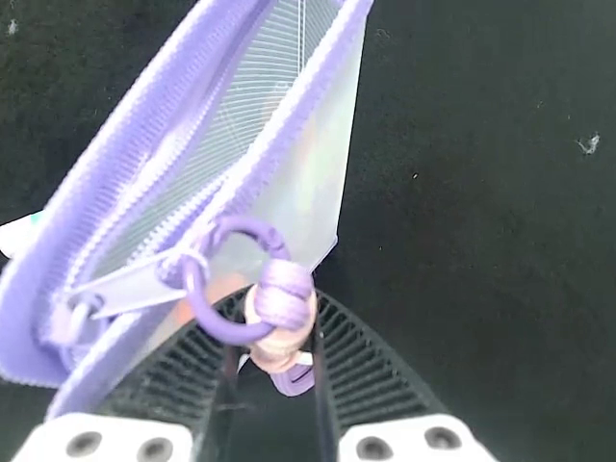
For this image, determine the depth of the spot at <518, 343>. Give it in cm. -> Depth: 32.6 cm.
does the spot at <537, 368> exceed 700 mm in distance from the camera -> no
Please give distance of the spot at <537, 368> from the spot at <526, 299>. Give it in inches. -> The distance is about 2.0 in.
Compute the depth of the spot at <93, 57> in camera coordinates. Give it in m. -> Roughly 0.308 m from the viewpoint.
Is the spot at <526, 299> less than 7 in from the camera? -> no
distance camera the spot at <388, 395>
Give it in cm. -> Depth: 9.0 cm.
